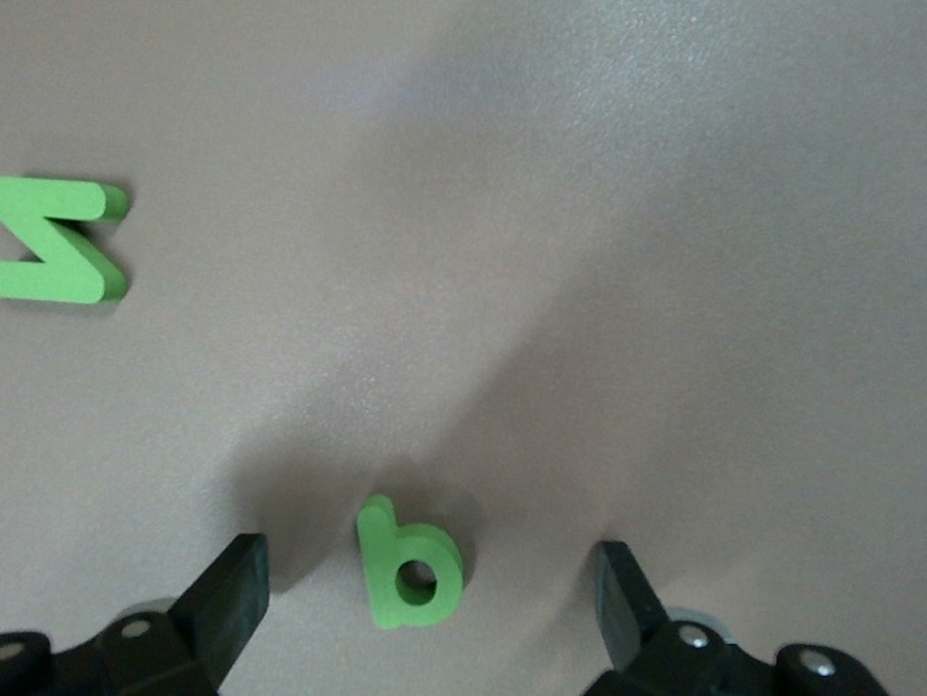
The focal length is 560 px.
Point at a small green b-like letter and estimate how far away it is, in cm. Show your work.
Pixel: (391, 544)
Opposite edges: (364, 566), (457, 551)
Apparent size = sqrt((457 - 364)**2 + (566 - 551)**2) = 94 px
Physical size ~ 2.3 cm
Distance from the camera = focal length * physical size / apparent size = 560 * 2.3 / 94 = 13.7 cm
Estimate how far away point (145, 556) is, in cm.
15.1
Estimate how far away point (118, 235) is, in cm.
14.4
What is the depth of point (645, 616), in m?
0.115
